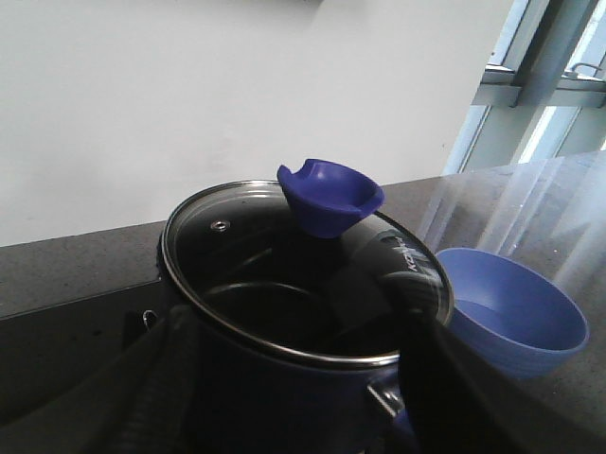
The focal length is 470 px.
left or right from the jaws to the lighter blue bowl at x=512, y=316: Right
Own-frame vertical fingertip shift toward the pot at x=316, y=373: Down
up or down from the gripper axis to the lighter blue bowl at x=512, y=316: Down
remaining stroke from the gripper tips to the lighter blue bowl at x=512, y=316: 32 centimetres
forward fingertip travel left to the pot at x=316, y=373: 7 centimetres
